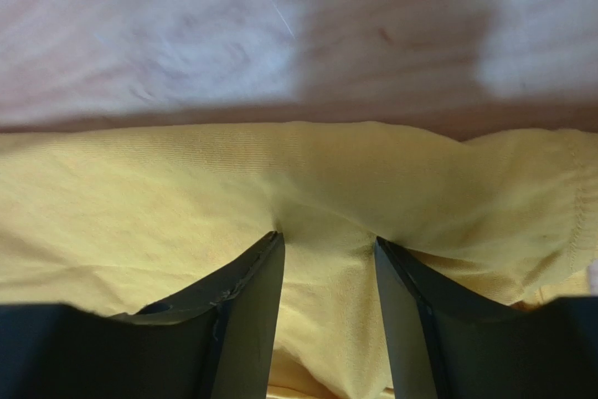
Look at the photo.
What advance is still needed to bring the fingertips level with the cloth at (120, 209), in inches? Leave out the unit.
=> 0.5
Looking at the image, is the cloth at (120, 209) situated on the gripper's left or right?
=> left
